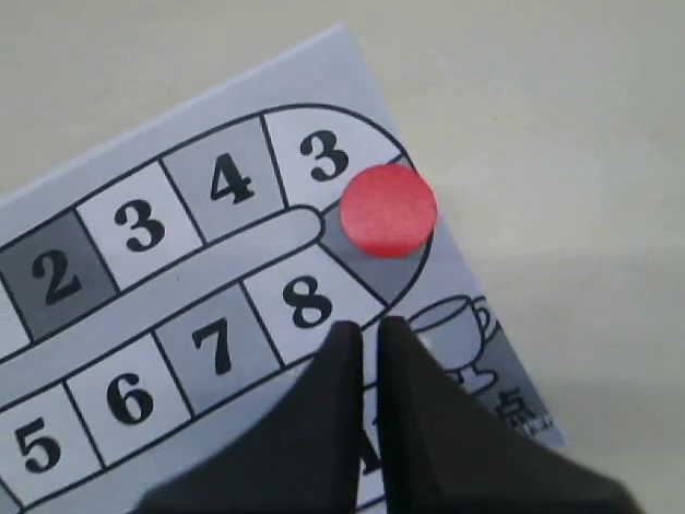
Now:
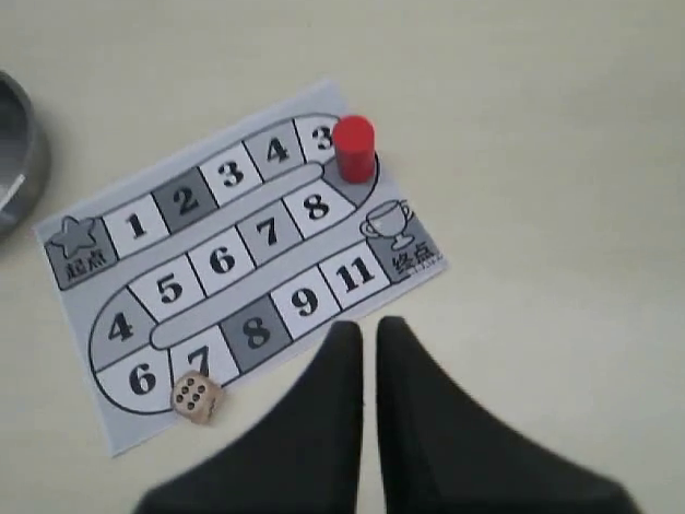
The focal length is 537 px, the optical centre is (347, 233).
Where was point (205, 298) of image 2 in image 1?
[103, 469]
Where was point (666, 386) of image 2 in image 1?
out of view
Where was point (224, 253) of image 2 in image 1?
[133, 385]
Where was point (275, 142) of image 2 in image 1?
[227, 164]
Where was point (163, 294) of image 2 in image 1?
[28, 456]
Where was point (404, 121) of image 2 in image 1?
[489, 126]
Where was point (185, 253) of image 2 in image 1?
[61, 380]
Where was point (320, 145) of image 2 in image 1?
[316, 172]
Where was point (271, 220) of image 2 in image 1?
[221, 324]
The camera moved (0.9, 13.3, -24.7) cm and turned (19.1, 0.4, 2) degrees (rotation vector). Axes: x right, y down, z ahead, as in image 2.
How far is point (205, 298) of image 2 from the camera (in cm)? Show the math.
In image 1: (103, 469)
Lens distortion: small
With the camera's turn undone = (103, 469) rotated by (-19.1, -0.4, -2) degrees = (50, 744)
Parallax in y = 744 − 298 = 446 px
Pixels from centre = 744 − 233 = 511 px
Depth = (focal length × move down − pixels from centre × move ahead) / parallax = (537 × 13.3 − 511 × (-24.7)) / 446 = (7142.1 − (-12621.7)) / 446 = 19763.8 / 446 = 44.3 cm
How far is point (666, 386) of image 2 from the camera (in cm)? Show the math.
In image 1: out of view, so can't triangulate
Depth by eye ≈ 40.2 cm
